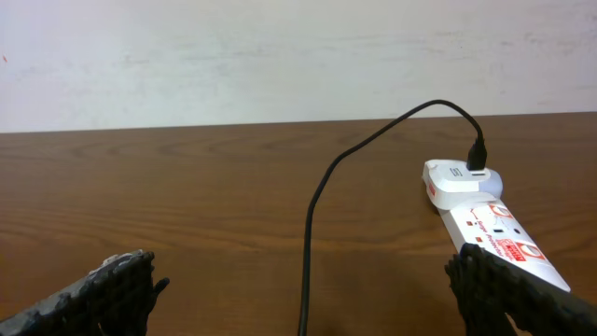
Distance, pixel (50, 70) to pixel (531, 219) (centimeters)? A rough figure will do. Leave out the unit. -> 86
What depth would a depth sensor at the camera report for pixel (285, 64) (centimeters)? A rough figure will do. Leave out the unit. -> 57
How much distance separates the camera from pixel (50, 70) (centimeters)? A rough figure will do. Leave out the unit. -> 62
Distance of pixel (137, 93) from the lens (centimeters)? A rough figure will do. Leave out the unit. -> 63
Next, the distance between pixel (216, 303) and pixel (285, 64). In centimeters, please. A rough figure will do. Leave out the unit. -> 44
Give the depth of pixel (216, 303) relative to the camera. In centimeters, please. A rough figure will do. Leave out the unit. -> 28
